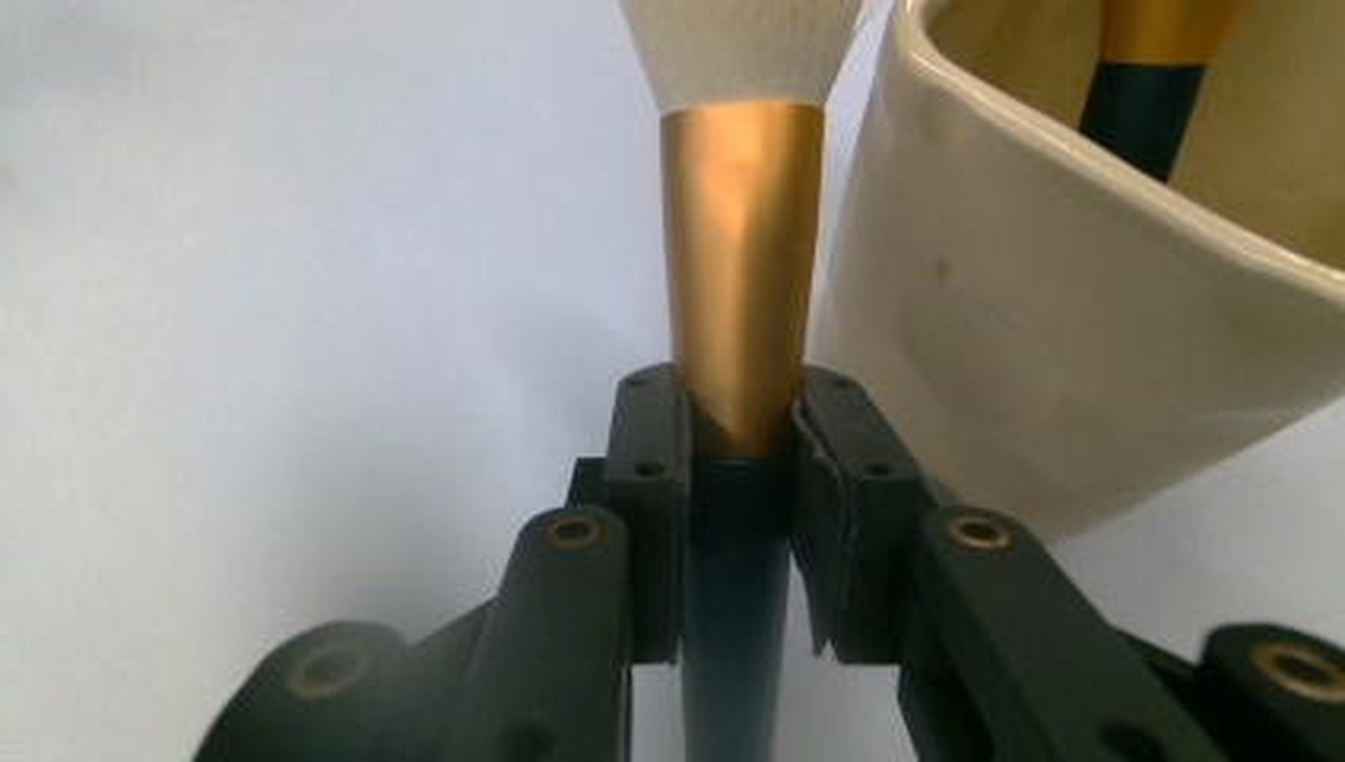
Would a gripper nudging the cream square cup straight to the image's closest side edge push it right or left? right
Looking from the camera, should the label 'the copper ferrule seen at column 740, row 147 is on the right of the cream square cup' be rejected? yes
